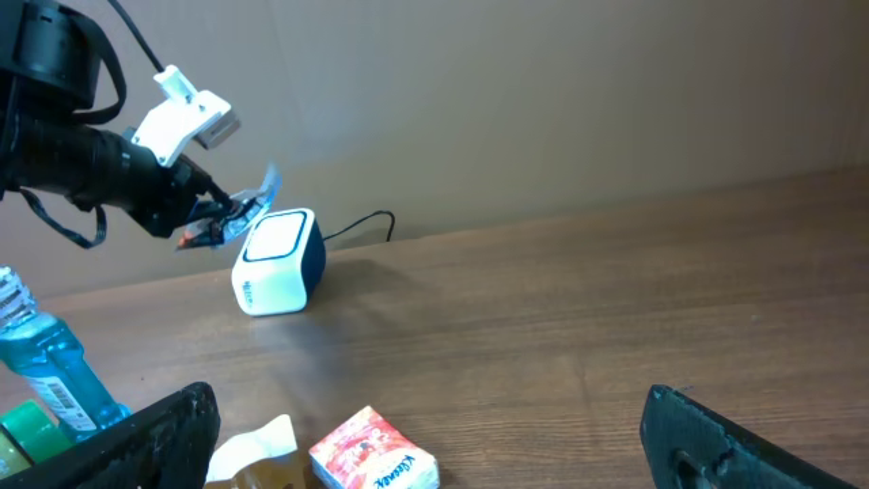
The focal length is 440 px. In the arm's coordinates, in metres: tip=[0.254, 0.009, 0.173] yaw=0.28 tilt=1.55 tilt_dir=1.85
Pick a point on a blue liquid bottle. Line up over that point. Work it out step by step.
Blue liquid bottle: at (41, 347)
Where the gripper would land: below the image
Error right in the image ≈ -0.294 m
Error up in the image ≈ 0.174 m
Image right, in the arm's axes = (cos(yaw), sin(yaw)) = (cos(0.28), sin(0.28)) = (0.961, 0.276)
Image up, in the arm's axes = (-sin(yaw), cos(yaw)) = (-0.276, 0.961)
Move = error right × image right + error up × image up = -0.294 × (0.961, 0.276) + 0.174 × (-0.276, 0.961) = (-0.331, 0.086) m
Target = tip + move = (0.254, 0.009) + (-0.331, 0.086) = (-0.077, 0.095) m
Length of the move = √((-0.331)² + 0.086²) = 0.342 m
Lined up to begin with (within 0.02 m)? 0.342 ≥ 0.02, so no
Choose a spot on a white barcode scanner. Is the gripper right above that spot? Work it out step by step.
White barcode scanner: at (279, 266)
Where the gripper would land: below the image
Error right in the image ≈ -0.205 m
Error up in the image ≈ 0.372 m
Image right, in the arm's axes = (cos(yaw), sin(yaw)) = (cos(0.28), sin(0.28)) = (0.961, 0.276)
Image up, in the arm's axes = (-sin(yaw), cos(yaw)) = (-0.276, 0.961)
Move = error right × image right + error up × image up = -0.205 × (0.961, 0.276) + 0.372 × (-0.276, 0.961) = (-0.300, 0.301) m
Target = tip + move = (0.254, 0.009) + (-0.300, 0.301) = (-0.046, 0.310) m
Length of the move = √((-0.300)² + 0.301²) = 0.425 m
Lined up (within 0.02 m)? 0.425 ≥ 0.02, so no
